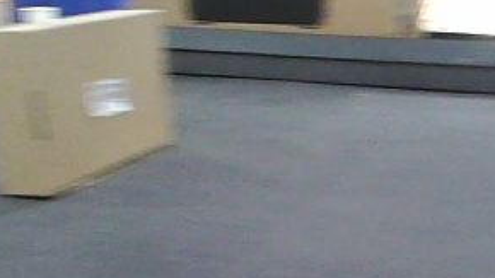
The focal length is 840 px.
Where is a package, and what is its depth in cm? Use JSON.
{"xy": [79, 106], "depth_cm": 78.3}
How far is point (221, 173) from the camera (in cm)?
84.1
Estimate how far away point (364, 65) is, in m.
1.36
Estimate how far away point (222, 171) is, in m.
0.85
